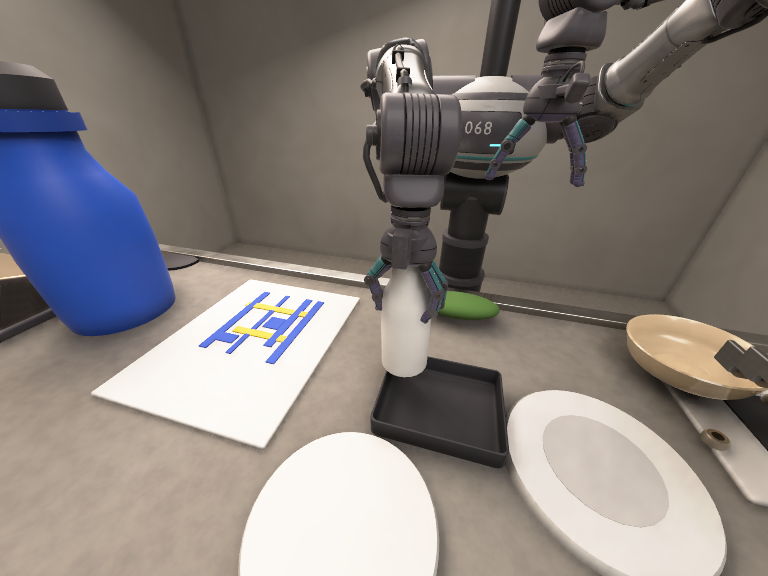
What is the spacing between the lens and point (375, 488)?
10.79 inches

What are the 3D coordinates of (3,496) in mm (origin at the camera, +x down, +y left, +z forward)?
(200, 365, 274)

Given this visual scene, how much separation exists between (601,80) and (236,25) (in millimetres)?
2356

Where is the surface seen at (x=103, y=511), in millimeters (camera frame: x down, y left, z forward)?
(208, 261, 265)

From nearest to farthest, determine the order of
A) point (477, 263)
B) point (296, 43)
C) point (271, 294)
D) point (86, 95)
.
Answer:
point (271, 294)
point (477, 263)
point (86, 95)
point (296, 43)

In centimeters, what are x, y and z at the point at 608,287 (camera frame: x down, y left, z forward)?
(-0.4, -161.1, 204.8)

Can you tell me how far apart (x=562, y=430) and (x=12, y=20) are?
2458mm

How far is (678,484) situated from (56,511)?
0.60m

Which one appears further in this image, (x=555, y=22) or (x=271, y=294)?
(x=271, y=294)

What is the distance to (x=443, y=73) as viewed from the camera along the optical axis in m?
1.70

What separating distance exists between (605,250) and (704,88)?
90.9 centimetres

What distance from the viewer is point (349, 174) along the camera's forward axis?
84.38 inches

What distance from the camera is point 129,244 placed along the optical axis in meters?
0.45

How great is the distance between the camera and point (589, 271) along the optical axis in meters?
2.03

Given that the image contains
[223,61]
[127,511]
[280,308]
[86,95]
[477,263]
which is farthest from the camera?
[223,61]

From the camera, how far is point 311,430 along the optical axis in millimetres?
338

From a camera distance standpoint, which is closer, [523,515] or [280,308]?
[523,515]

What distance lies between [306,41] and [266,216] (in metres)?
1.29

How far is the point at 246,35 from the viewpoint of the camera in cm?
187.2

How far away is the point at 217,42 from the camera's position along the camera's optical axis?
1.94m

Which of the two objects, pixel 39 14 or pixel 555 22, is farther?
pixel 39 14

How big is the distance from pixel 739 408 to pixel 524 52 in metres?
1.90

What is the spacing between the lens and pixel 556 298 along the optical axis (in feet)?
6.58
